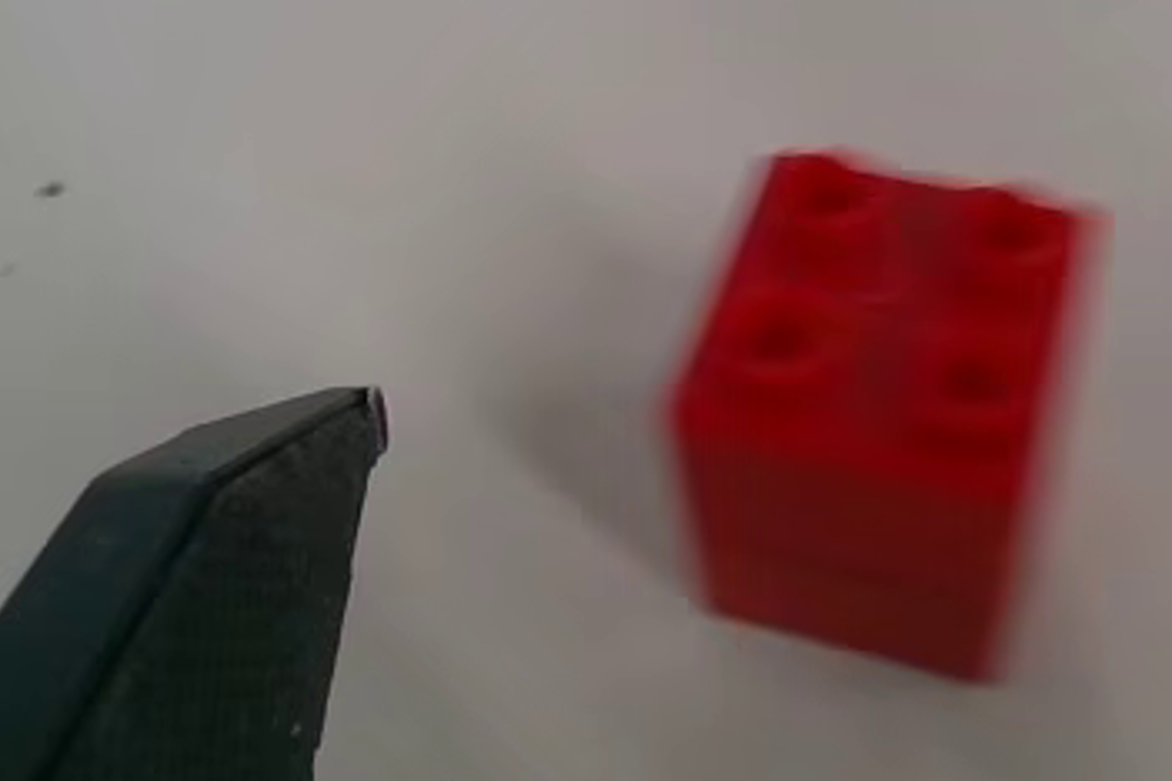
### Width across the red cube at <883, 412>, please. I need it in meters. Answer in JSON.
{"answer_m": 0.031}

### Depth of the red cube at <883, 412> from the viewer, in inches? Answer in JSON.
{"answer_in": 4.4}

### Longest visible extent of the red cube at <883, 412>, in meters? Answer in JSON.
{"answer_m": 0.047}

